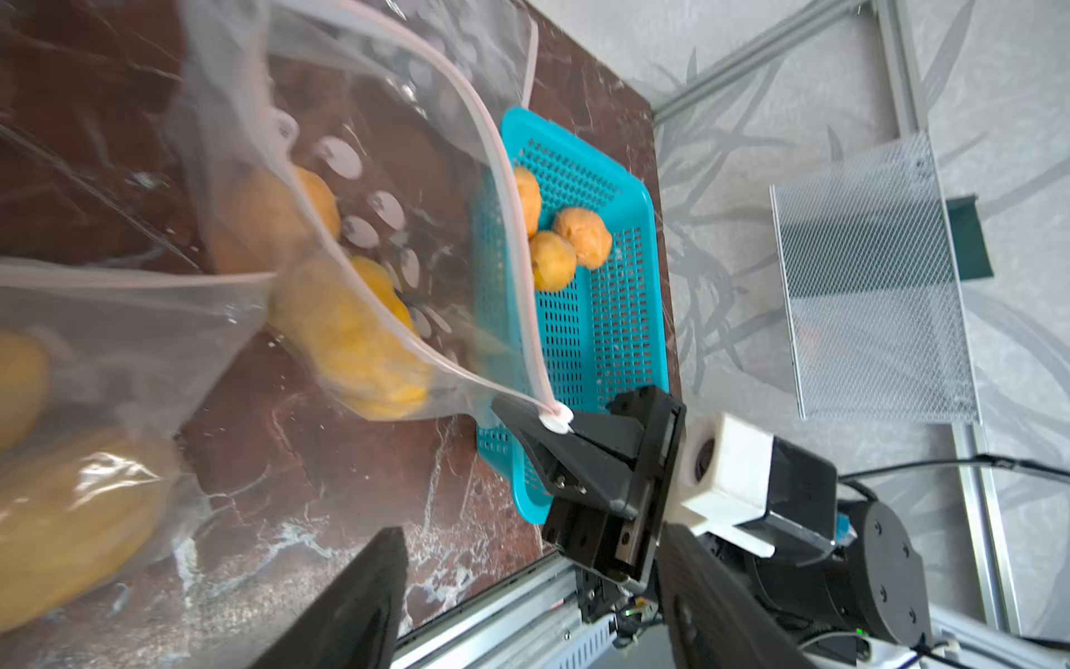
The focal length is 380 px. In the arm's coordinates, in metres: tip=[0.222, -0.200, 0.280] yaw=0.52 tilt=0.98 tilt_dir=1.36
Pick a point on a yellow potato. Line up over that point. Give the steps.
Yellow potato: at (95, 521)
Going straight down, the gripper lands at: (282, 459)
Offset right in the picture ≈ -0.086 m
Offset up in the picture ≈ -0.015 m
Picture right, in the arm's axes = (cos(yaw), sin(yaw)) = (cos(0.52), sin(0.52)) = (0.868, 0.497)
Picture up, in the arm's axes = (-sin(yaw), cos(yaw)) = (-0.497, 0.868)
Move = offset right × picture right + offset up × picture up = -0.086 × (0.868, 0.497) + (-0.015) × (-0.497, 0.868) = (-0.067, -0.056) m
New position = tip + move = (0.222, -0.200) + (-0.067, -0.056) = (0.155, -0.256) m
Length of the move = √((-0.067)² + (-0.056)²) = 0.087 m
Lined up before moving (within 0.02 m)? 0.087 ≥ 0.02, so no
